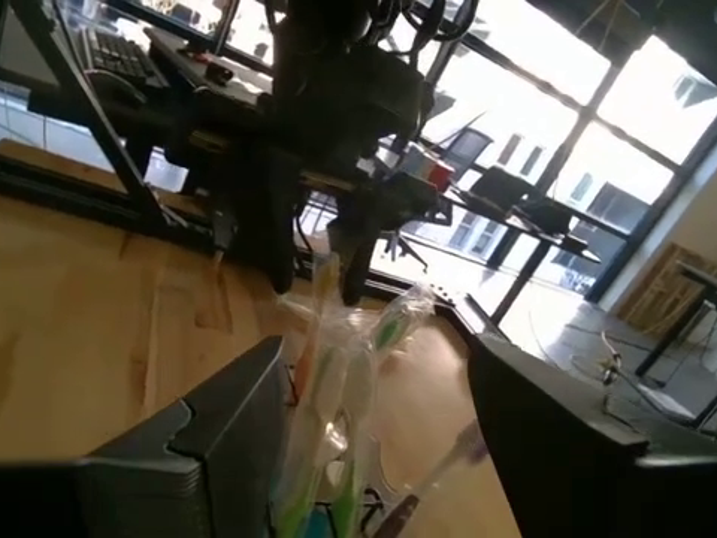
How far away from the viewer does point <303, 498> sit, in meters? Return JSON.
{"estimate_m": 0.223}

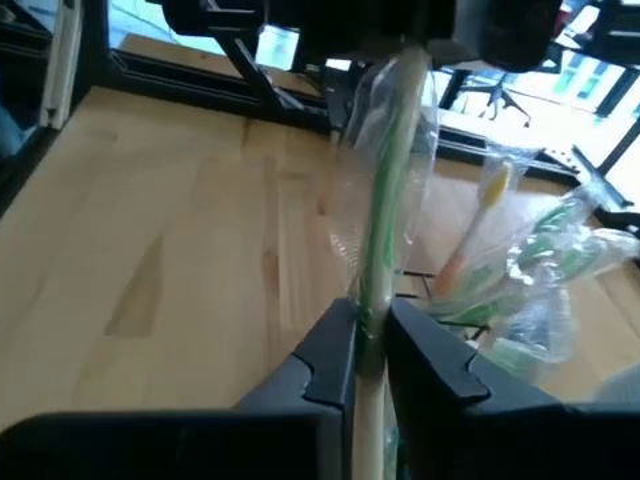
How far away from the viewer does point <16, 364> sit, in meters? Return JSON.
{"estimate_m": 0.274}

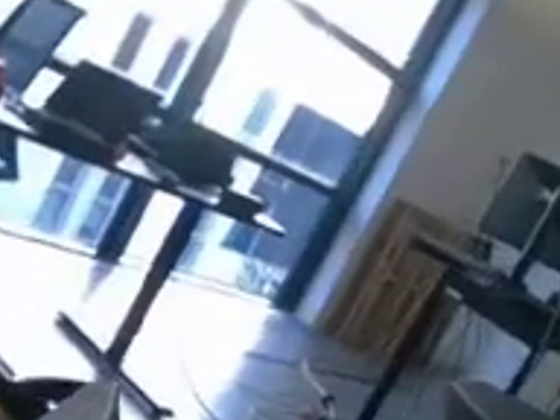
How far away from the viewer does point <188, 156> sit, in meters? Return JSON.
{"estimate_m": 3.125}

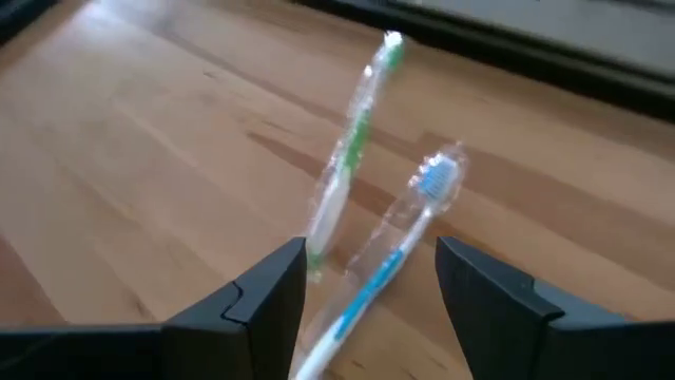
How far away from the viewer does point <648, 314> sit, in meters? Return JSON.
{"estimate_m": 0.164}

